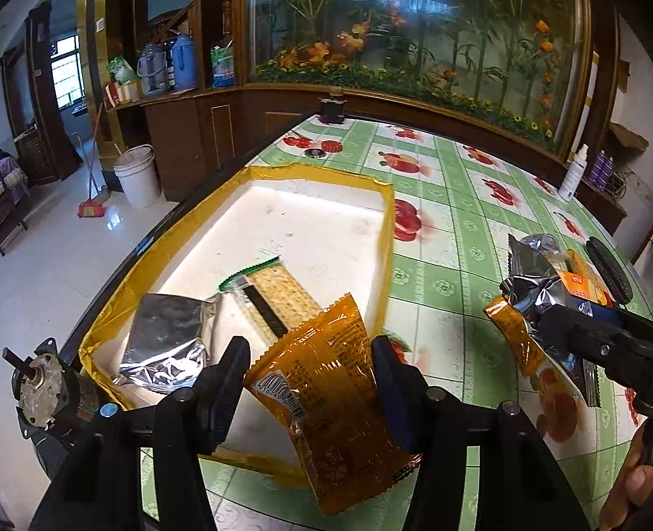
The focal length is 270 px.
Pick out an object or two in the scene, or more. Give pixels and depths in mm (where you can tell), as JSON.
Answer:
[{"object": "small dark jar", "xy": [331, 109], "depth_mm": 560}, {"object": "tray", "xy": [155, 265], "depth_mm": 201}, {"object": "orange snack packet", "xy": [326, 405], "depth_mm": 104}, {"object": "clear cracker sleeve", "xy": [274, 300]}]

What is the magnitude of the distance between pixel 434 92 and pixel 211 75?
3.849 feet

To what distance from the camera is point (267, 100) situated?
1.180 m

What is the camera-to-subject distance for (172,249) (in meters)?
0.220

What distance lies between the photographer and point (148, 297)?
0.173 m

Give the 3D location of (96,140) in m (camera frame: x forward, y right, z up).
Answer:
(1.361, -1.786, 1.013)

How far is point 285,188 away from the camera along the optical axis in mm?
327

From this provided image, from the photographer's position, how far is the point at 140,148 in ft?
4.653

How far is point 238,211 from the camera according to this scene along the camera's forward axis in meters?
0.298

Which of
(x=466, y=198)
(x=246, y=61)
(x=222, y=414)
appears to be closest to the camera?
(x=222, y=414)

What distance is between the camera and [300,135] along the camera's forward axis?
0.491 meters

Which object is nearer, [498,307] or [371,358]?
[371,358]

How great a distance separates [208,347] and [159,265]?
0.304ft

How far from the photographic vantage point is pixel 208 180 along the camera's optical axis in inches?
14.32

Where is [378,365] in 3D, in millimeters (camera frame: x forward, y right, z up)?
(106, 22, -41)

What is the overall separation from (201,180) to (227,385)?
5.283 ft

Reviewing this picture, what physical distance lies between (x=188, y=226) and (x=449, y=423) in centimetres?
25.7

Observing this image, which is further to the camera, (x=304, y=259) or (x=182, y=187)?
(x=182, y=187)
